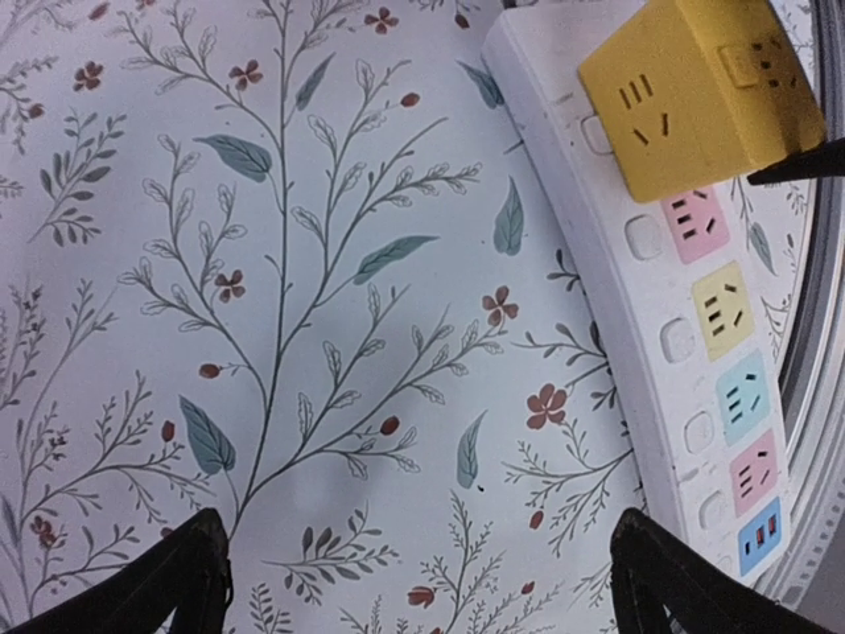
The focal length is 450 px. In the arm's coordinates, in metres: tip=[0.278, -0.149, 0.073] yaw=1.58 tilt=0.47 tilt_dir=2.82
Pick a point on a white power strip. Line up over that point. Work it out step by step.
White power strip: at (664, 267)
Where the gripper would land: (388, 448)
Error right in the image: about 0.101 m
Error up in the image: about 0.070 m
Image right, in the arm's axes = (cos(yaw), sin(yaw)) = (cos(1.58), sin(1.58)) = (-0.009, 1.000)
Image up, in the arm's axes = (-sin(yaw), cos(yaw)) = (-1.000, -0.009)
Move = error right * image right + error up * image up = 0.101 * (-0.009, 1.000) + 0.070 * (-1.000, -0.009) = (-0.071, 0.100) m
Target = tip + move = (0.278, -0.149) + (-0.071, 0.100) = (0.207, -0.049) m
Length of the move = sqrt((-0.071)^2 + 0.100^2) = 0.123 m
Lined up before the move (within 0.02 m)? 0.123 >= 0.02, so no
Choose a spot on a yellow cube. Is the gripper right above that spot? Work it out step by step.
Yellow cube: at (700, 91)
Where the gripper would land: (388, 448)
Error right in the image: about 0.079 m
Error up in the image: about 0.115 m
Image right, in the arm's axes = (cos(yaw), sin(yaw)) = (cos(1.58), sin(1.58)) = (-0.009, 1.000)
Image up, in the arm's axes = (-sin(yaw), cos(yaw)) = (-1.000, -0.009)
Move = error right * image right + error up * image up = 0.079 * (-0.009, 1.000) + 0.115 * (-1.000, -0.009) = (-0.116, 0.078) m
Target = tip + move = (0.278, -0.149) + (-0.116, 0.078) = (0.162, -0.071) m
Length of the move = sqrt((-0.116)^2 + 0.078^2) = 0.140 m
Lined up (within 0.02 m)? 0.140 >= 0.02, so no
